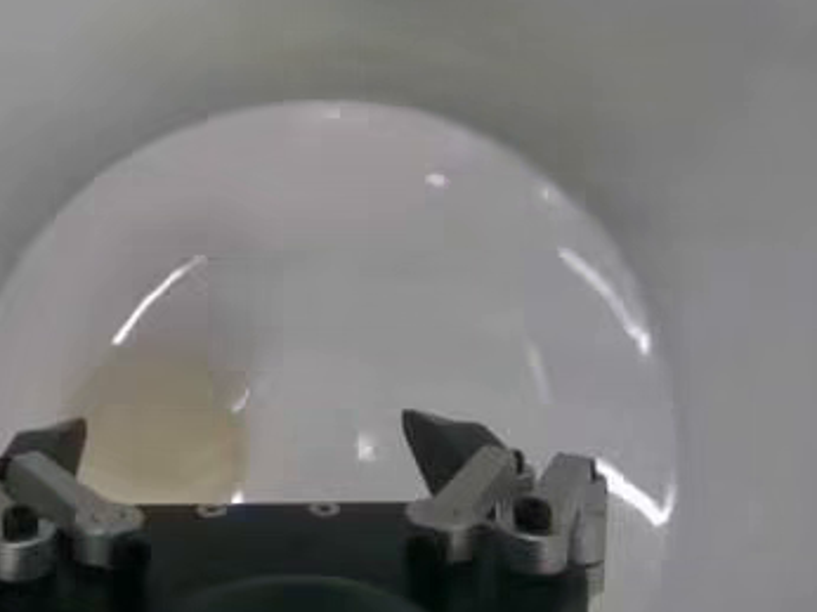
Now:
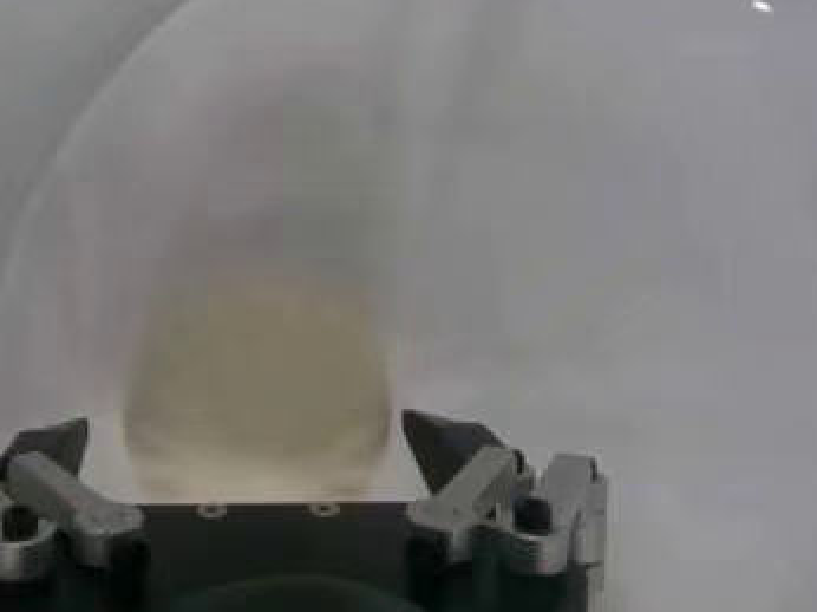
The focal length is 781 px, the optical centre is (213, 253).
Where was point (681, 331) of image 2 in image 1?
[464, 404]
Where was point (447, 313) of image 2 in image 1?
[295, 383]
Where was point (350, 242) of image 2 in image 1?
[226, 329]
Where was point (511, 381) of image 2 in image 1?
[341, 435]
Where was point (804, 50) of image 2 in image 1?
[544, 210]
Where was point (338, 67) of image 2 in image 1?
[220, 205]
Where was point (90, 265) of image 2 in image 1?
[35, 339]
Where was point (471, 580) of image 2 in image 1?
on the gripper
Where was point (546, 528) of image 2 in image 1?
on the gripper
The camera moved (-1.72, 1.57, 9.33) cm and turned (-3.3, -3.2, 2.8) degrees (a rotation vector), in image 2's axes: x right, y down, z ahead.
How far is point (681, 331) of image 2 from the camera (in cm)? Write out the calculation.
In image 1: (464, 404)
Lens distortion: small
Corrected for the turn = (464, 404) rotated by (3.3, 3.2, -2.8) degrees = (517, 347)
Disparity in x = 517 - 681 = -164 px
Pixels from centre = 517 - 213 = 304 px
Depth = (focal length * move right - pixels from centre * move ahead) / disparity = (781 * (-1.72) - 304 * 9.33) / (-164) = (-1343.32 - 2836.32) / (-164) = -4179.64 / (-164) = 25.5 cm
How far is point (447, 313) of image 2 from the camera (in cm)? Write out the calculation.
In image 1: (295, 383)
Lens distortion: small
Corrected for the turn = (295, 383) rotated by (3.3, 3.2, -2.8) degrees = (344, 333)
Disparity in x = 344 - 447 = -103 px
Pixels from centre = 344 - 213 = 131 px
Depth = (focal length * move right - pixels from centre * move ahead) / disparity = (781 * (-1.72) - 131 * 9.33) / (-103) = (-1343.32 - 1222.23) / (-103) = -2565.55 / (-103) = 24.9 cm
